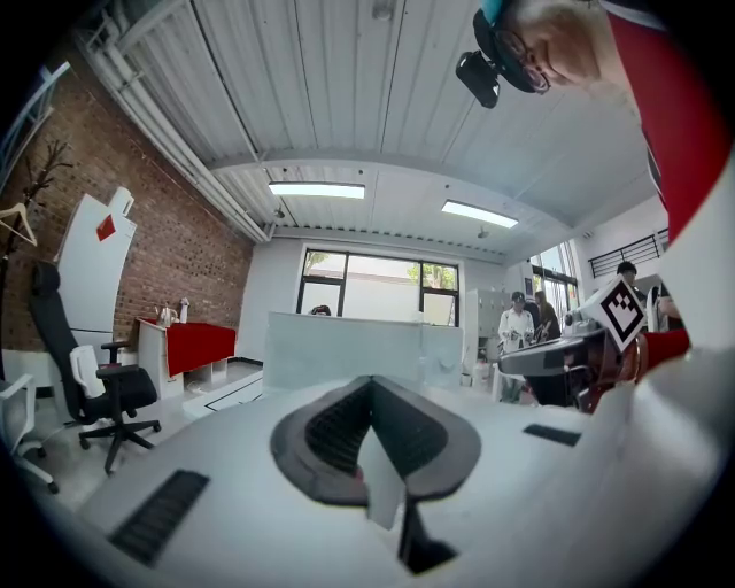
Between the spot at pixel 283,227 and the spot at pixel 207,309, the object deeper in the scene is the spot at pixel 283,227.
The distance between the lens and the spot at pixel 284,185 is 1.74 m.
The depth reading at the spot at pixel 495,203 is 2.15 m.
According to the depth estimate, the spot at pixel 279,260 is 3.31 m from the camera.
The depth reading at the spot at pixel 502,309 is 3.05 m.
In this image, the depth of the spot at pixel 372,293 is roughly 3.60 m.
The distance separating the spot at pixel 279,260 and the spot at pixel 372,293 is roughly 2.06 m.
